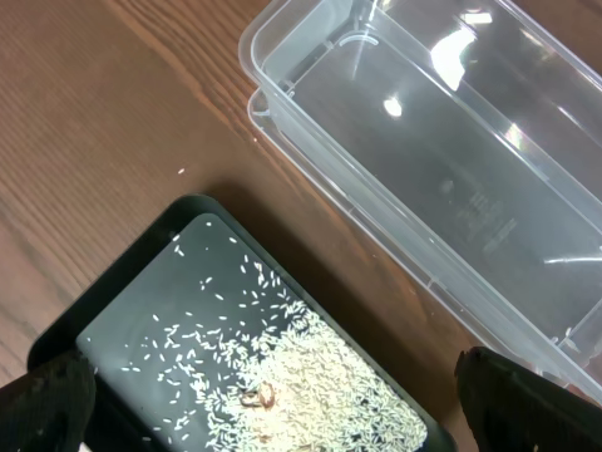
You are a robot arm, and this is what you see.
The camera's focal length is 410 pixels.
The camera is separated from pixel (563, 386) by 32.6 cm.
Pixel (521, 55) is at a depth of 34.5 cm.
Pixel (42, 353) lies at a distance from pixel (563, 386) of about 40.3 cm.
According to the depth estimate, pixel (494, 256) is 33.1 cm from the camera.
